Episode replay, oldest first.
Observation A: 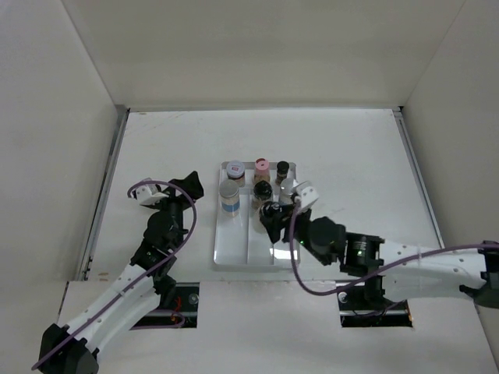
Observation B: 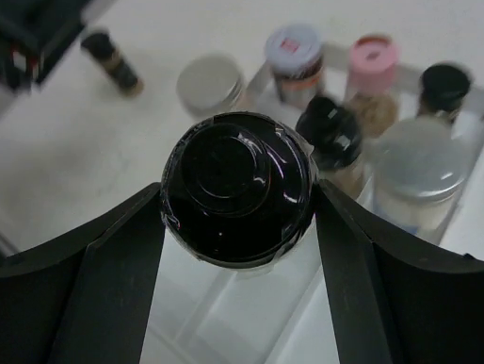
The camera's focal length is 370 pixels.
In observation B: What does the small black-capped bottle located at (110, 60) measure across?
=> 3.2 centimetres
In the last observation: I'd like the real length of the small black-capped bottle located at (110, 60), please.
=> 10.7 centimetres
